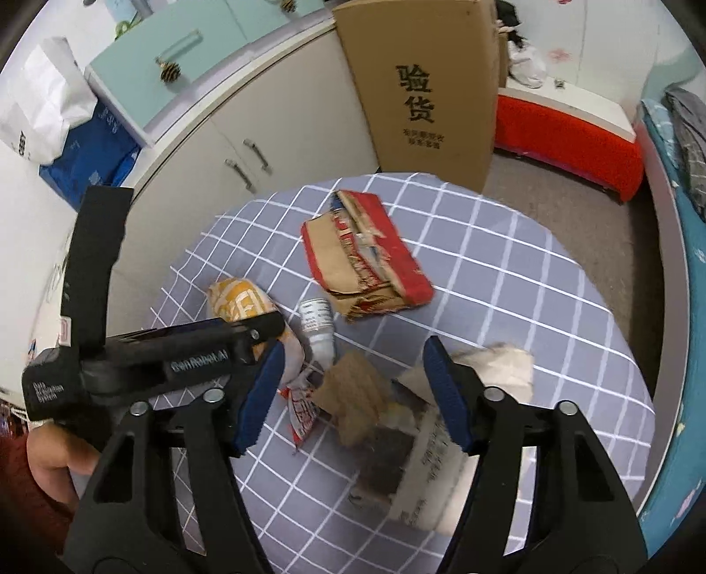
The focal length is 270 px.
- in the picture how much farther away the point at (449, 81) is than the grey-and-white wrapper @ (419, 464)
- ~0.478 m
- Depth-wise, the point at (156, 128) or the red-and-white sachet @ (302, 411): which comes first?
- the red-and-white sachet @ (302, 411)
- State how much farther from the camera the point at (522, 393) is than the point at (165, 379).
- ~0.066 m
